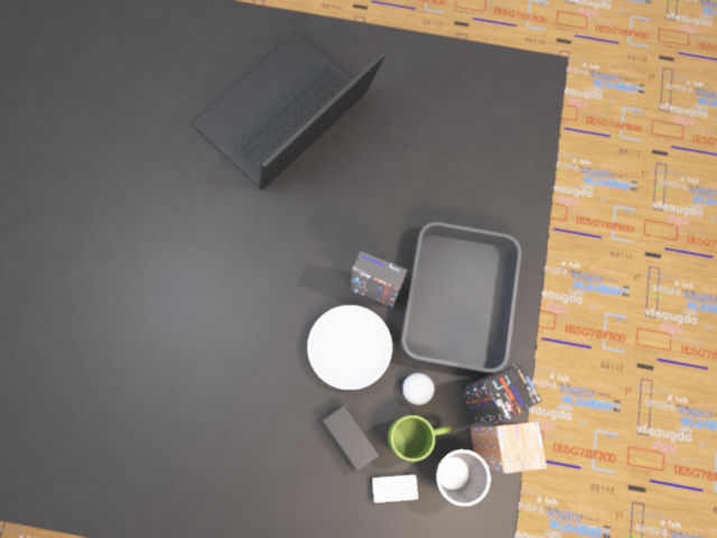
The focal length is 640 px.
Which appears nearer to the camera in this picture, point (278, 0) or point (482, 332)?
point (482, 332)

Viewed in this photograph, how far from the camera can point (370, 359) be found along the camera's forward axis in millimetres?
1217

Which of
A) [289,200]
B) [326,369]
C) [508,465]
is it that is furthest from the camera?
[289,200]

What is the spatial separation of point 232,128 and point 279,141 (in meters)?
0.102

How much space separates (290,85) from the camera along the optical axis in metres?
1.345

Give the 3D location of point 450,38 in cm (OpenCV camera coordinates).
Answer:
(20.1, -50.1, 139.5)

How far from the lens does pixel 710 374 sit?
6.706 ft

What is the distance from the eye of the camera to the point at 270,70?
4.444ft

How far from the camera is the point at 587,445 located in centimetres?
198.4

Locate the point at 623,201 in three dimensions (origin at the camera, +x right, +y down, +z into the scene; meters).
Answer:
(0.903, -0.231, 2.182)

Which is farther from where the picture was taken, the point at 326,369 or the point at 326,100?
the point at 326,100

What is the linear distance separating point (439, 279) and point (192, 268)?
0.487m

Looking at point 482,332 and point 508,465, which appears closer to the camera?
point 508,465

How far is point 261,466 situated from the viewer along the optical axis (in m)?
1.171

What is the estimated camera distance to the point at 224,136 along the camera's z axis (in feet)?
4.317

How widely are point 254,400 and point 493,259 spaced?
1.765 ft

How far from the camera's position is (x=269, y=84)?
134.6cm

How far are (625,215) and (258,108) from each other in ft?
4.600

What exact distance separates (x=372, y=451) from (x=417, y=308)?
28.3 centimetres

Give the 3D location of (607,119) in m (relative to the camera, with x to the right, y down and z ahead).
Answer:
(0.878, -0.527, 2.256)

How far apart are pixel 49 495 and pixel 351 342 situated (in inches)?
23.95

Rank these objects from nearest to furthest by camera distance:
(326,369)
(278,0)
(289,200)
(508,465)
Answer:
(508,465) < (326,369) < (289,200) < (278,0)

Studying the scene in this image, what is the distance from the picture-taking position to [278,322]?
1236 millimetres
